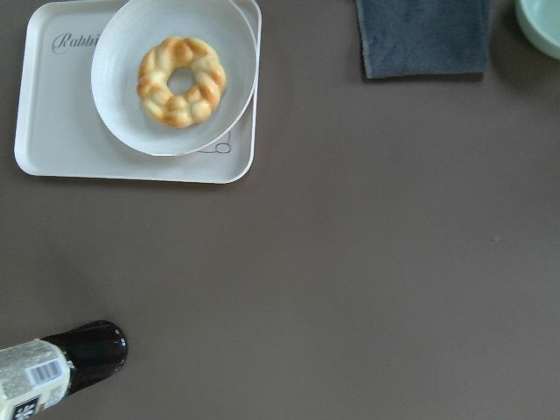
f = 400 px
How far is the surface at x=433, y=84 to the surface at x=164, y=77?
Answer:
296 mm.
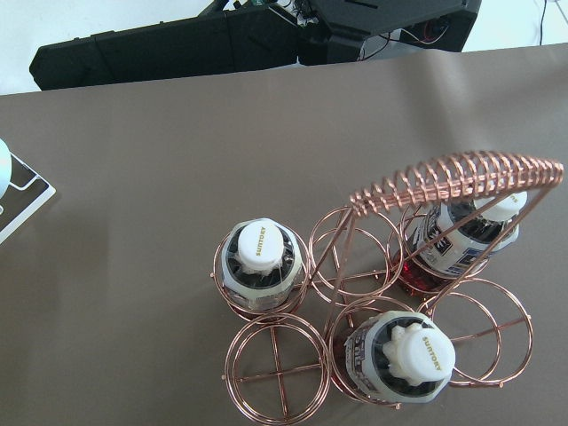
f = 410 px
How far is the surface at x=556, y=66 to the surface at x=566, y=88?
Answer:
42 mm.
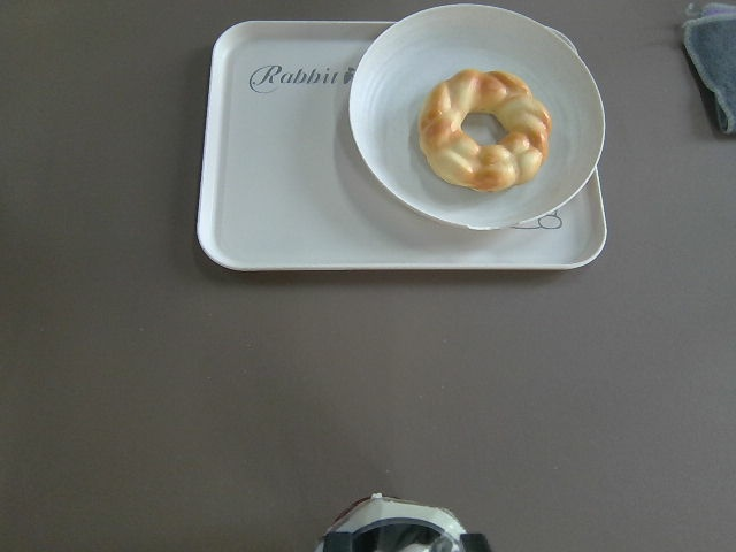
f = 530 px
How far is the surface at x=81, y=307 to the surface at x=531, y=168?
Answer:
345 mm.
